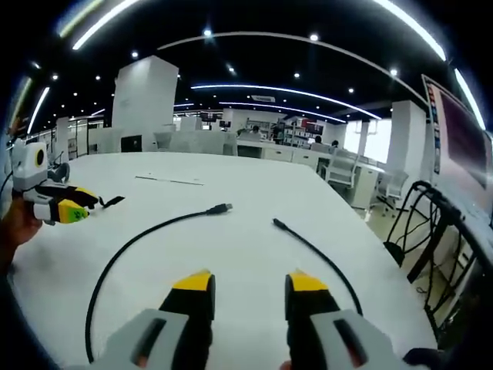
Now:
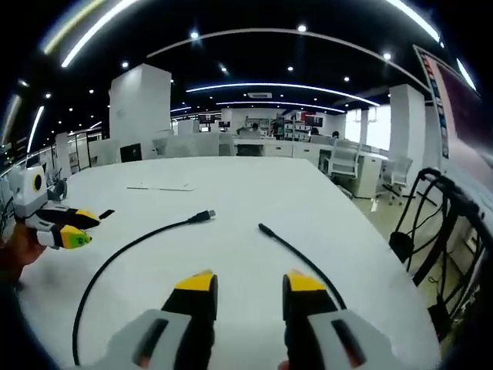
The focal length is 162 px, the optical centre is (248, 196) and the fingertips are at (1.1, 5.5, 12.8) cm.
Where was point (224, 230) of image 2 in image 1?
[238, 225]
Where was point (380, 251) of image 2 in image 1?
[377, 251]
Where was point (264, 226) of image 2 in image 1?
[279, 221]
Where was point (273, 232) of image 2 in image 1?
[287, 227]
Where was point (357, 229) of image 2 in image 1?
[357, 232]
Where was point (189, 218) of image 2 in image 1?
[207, 209]
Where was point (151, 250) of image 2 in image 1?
[167, 240]
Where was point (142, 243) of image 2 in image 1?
[159, 232]
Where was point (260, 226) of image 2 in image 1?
[275, 221]
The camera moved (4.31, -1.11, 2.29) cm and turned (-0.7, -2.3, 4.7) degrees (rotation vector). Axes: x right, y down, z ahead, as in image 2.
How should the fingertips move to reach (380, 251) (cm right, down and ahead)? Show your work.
Match in image 1: (377, 251)
Lens distortion: too large to triangulate
Estimated depth ≈ 19.1 cm
Right of the camera ≈ 22.2 cm
Down from the camera ≈ 9.3 cm
From the fingertips = (right, down, depth) - fingertips = (22.2, 9.3, 19.1) - (1.1, 5.5, 12.8) = (21.1, 3.8, 6.3) cm
Would closing now pinch that exact spot? no
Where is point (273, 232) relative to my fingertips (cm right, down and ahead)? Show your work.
Match in image 1: (287, 227)
Lens distortion: small
Without the rotation = (287, 227) rotated by (0.7, 2.3, -4.7) degrees = (296, 222)
Shift in x = 296 - 273 = 23 px
Pixels from centre = 296 - 248 = 48 px
Depth = (focal length * move right - pixels from centre * move ahead) / shift = (162 * 4.31 - 48 * 2.29) / 23 = (698.22 - 109.92) / 23 = 588.3 / 23 = 25.6 cm
Right of the camera ≈ 4.0 cm
Down from the camera ≈ 5.9 cm
From the fingertips = (right, down, depth) - fingertips = (4.0, 5.9, 25.6) - (1.1, 5.5, 12.8) = (2.9, 0.4, 12.8) cm
Would closing now pinch that exact spot? no
